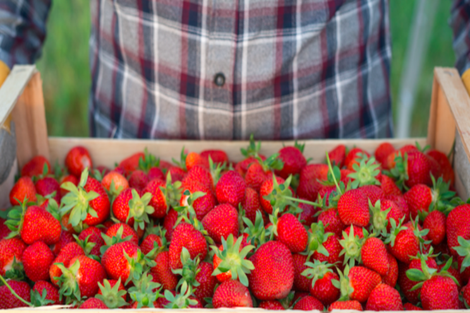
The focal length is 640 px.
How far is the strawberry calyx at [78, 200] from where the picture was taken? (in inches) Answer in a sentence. The strawberry calyx at [78, 200] appears at a camera distance of 21.4 inches.
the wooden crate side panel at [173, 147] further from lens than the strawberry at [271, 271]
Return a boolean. True
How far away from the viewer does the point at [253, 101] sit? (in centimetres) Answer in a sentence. The range from the camera to the point at [253, 101] is 70.4 centimetres.
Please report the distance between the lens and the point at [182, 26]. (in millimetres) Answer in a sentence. The point at [182, 26] appears at a camera distance of 673 millimetres.
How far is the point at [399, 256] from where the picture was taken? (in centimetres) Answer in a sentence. Looking through the camera, the point at [399, 256] is about 51.2 centimetres away.
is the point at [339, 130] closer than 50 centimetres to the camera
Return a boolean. False
